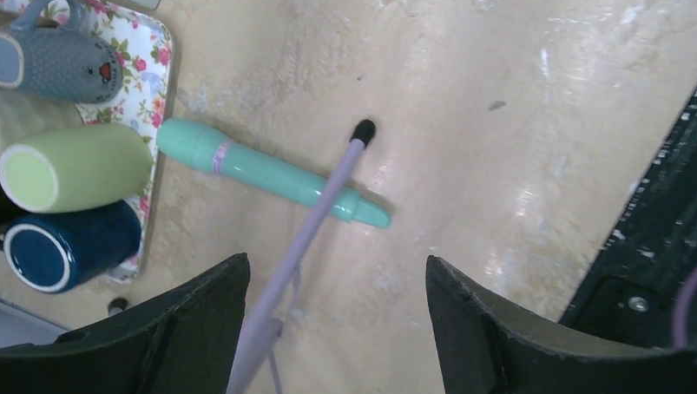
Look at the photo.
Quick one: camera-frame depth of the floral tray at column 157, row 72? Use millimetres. roughly 380 mm
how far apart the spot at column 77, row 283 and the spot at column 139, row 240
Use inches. roughly 2.9 in
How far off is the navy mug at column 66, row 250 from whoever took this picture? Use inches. roughly 13.8 in
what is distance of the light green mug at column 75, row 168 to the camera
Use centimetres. roughly 32.4 cm
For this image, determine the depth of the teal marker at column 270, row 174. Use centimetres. roughly 35.1 cm
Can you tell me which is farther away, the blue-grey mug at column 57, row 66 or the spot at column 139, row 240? the spot at column 139, row 240
